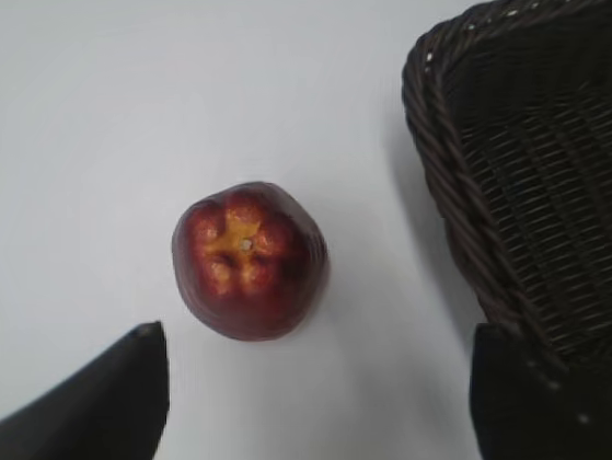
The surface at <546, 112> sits 11 inches from the camera.
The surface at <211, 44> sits 11 inches from the camera.
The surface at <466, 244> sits 7 inches from the camera.
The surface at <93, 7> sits 11 inches from the camera.
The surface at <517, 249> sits 11 inches from the camera.
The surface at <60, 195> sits 10 inches from the camera.
